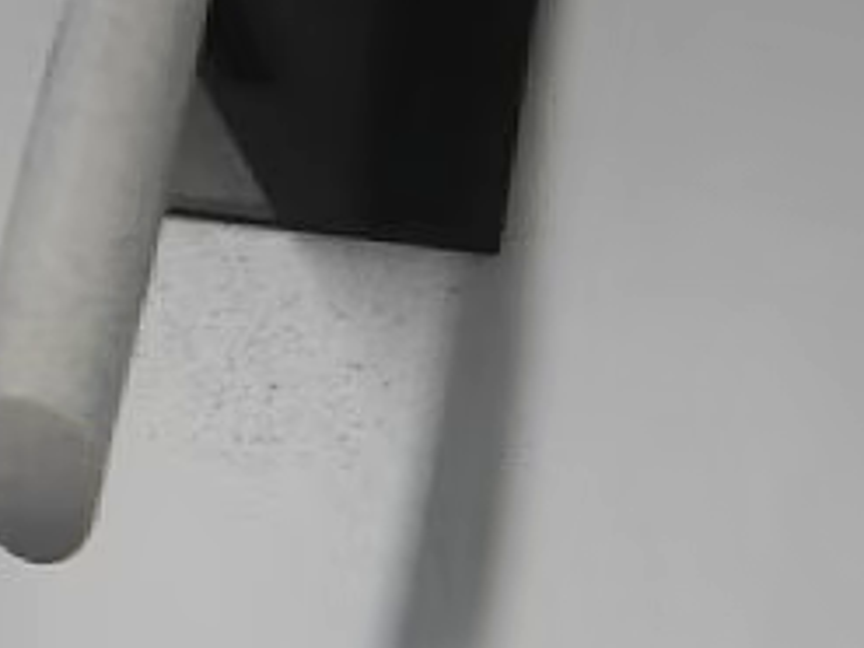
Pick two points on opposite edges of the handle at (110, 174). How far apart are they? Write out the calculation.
Real size: about 1.8 cm
Endpoints: (26, 155), (163, 186)
Size in pixels = sqrt((163 - 26)^2 + (186 - 155)^2) = 140 px
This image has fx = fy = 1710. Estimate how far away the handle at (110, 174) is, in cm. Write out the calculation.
Depth = focal length * real size / size in pixels = 1710 * 1.8 / 140 = 22.0 cm
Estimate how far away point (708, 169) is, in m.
0.372
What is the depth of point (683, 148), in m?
0.373
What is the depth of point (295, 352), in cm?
37.4
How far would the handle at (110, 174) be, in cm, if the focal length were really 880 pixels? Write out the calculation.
Depth = focal length * real size / size in pixels = 880 * 1.8 / 140 = 11.3 cm
